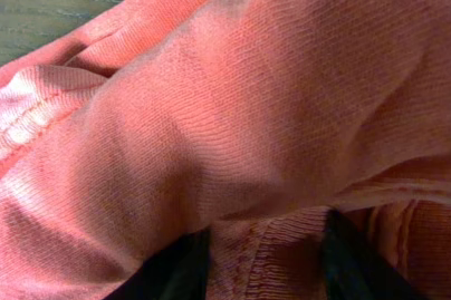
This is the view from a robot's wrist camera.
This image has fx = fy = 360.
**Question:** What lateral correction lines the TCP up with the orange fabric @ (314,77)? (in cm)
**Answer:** 0.9 centimeters to the right

